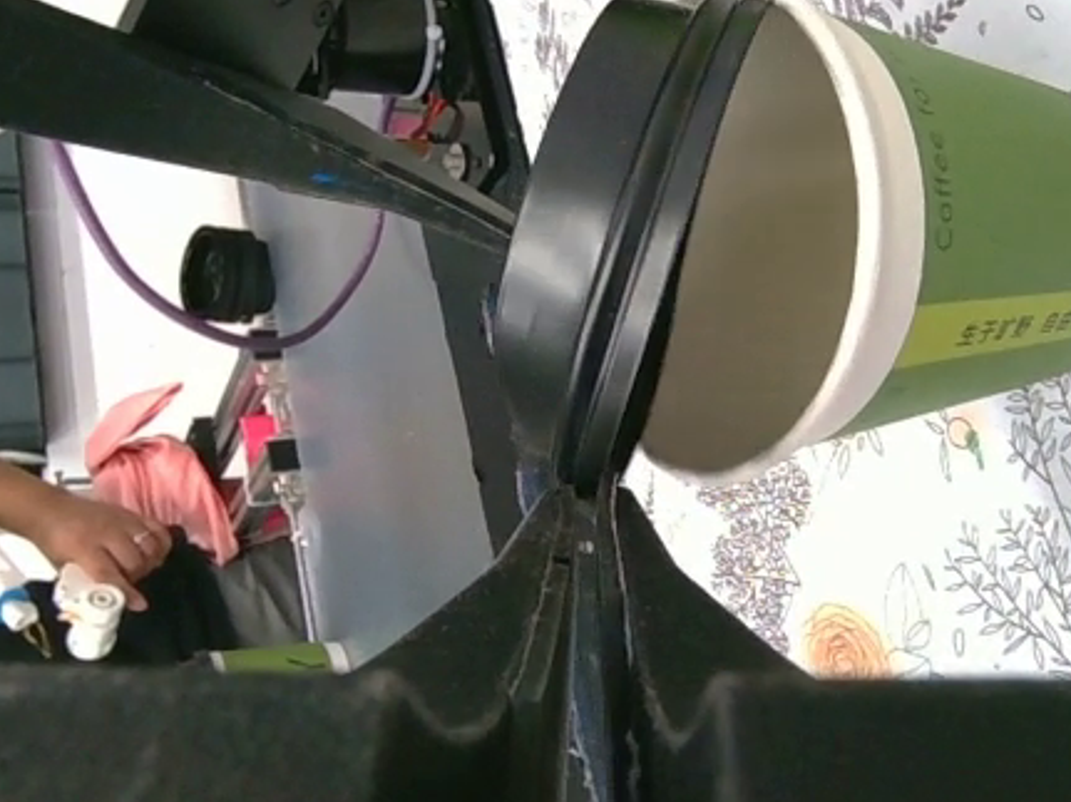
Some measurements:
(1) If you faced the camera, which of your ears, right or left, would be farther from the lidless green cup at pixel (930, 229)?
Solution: right
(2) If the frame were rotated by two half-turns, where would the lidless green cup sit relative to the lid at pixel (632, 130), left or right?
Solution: right
